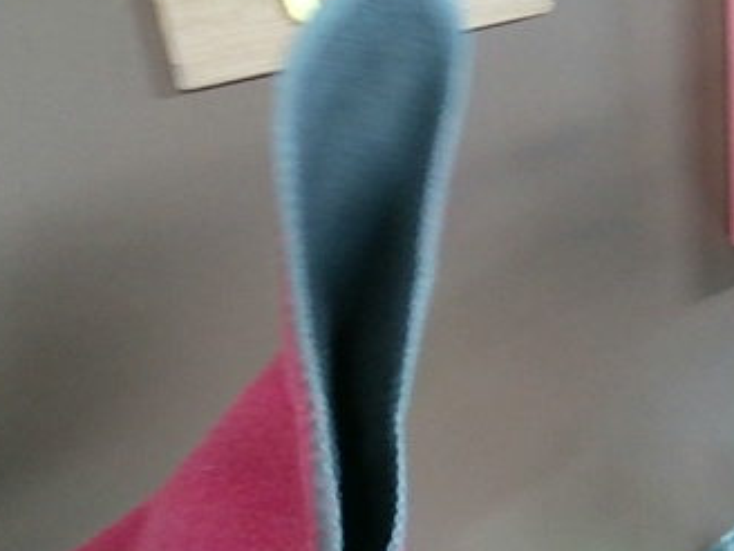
> Does the camera see pixel column 627, row 355 at a greater distance than pixel column 285, row 473? Yes or no?
yes
> Estimate the distance that separates pixel column 285, row 473 and pixel column 578, row 48. Roughly is fine. Don't use digits.
twenty-five inches
> Would you say pixel column 48, row 251 or pixel column 578, row 48 is farther from the camera?
pixel column 578, row 48
> Which one is closer to the lens, pixel column 605, row 240 or pixel column 448, row 200, in this image?
pixel column 448, row 200
> What depth would a depth sensor at the camera report for pixel column 670, row 334? Roughly is fine. Don't use digits.
thirty-five inches
